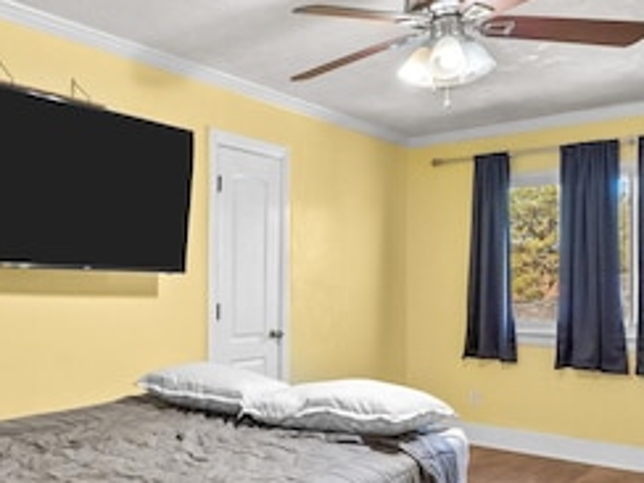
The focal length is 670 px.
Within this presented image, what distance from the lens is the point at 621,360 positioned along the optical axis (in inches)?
200

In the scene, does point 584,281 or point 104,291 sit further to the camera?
point 584,281

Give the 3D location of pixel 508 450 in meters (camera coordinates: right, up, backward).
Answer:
(1.34, -1.61, -5.50)

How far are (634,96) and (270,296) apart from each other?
2.74 meters

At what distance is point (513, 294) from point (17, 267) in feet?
13.0

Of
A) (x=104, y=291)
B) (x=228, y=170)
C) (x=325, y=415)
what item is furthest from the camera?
(x=228, y=170)

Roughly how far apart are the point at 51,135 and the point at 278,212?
75.4 inches

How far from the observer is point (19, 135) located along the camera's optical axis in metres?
2.69

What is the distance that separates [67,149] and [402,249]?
3.58m

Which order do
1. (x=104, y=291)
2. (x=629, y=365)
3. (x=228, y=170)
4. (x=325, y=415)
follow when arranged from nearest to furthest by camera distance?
(x=325, y=415), (x=104, y=291), (x=228, y=170), (x=629, y=365)

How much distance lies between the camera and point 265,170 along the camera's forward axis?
14.5ft

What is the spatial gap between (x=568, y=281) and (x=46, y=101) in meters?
3.91

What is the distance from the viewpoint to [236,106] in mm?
4185

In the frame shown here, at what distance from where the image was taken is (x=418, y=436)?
2694 mm

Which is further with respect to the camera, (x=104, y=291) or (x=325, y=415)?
(x=104, y=291)

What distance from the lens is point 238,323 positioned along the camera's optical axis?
13.7 feet

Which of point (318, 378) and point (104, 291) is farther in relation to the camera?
point (318, 378)

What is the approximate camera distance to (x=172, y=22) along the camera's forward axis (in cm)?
320

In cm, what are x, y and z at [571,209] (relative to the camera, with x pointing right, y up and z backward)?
(167, 20, -526)

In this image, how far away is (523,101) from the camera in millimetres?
5021

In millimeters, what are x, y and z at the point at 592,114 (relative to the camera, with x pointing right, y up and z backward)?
(1804, 871, -5323)

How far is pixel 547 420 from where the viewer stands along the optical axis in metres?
5.37

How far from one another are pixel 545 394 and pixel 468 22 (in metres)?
3.47
